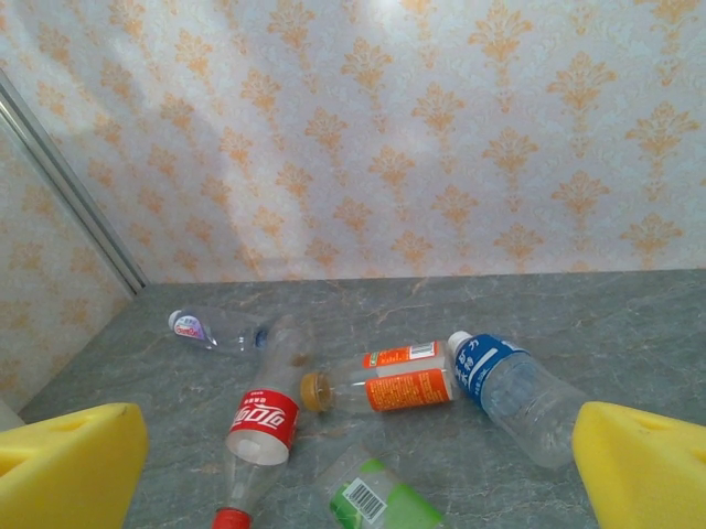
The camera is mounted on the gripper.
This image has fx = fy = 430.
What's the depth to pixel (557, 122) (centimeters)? Approx. 45.0 cm
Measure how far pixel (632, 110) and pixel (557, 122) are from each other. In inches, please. Approx. 2.7 in
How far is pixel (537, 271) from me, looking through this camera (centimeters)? Approx. 55.6 cm
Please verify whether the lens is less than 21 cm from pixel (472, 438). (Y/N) N
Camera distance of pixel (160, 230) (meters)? Approx. 0.756 m
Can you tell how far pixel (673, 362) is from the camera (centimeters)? Approx. 39.7 cm
